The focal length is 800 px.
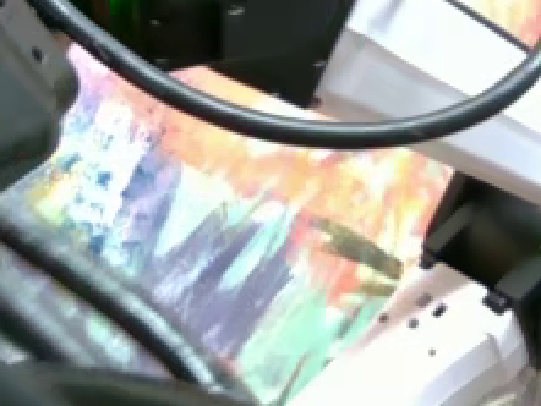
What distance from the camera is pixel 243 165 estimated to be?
1045 mm

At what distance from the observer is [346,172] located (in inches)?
45.63

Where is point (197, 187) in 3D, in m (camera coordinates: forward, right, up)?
(1.012, -0.092, 0.019)

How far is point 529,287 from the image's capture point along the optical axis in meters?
0.377

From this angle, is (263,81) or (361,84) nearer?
(263,81)

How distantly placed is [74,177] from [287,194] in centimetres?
31.1

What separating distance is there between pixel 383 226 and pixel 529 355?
85.0cm

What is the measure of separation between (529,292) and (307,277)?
2.646ft

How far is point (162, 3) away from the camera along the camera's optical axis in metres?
0.210

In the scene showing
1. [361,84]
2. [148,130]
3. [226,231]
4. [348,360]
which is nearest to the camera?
[361,84]

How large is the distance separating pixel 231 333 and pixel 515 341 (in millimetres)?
770

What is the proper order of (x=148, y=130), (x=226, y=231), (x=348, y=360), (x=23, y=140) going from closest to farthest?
1. (x=23, y=140)
2. (x=348, y=360)
3. (x=148, y=130)
4. (x=226, y=231)

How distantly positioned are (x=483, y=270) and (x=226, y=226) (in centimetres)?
67.6

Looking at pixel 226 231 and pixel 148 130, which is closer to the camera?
pixel 148 130

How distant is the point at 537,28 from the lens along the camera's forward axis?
1.254 metres

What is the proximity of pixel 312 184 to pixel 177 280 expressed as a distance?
0.237 m

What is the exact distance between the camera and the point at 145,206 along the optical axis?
0.977m

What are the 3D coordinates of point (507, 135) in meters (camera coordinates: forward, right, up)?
(0.339, 0.101, 0.028)

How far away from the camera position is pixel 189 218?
1.022 meters

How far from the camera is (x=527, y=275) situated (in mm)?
382

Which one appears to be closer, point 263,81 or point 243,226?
point 263,81

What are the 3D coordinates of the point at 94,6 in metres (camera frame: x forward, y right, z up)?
(0.226, -0.049, 0.055)

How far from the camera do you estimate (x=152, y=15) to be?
0.697 ft
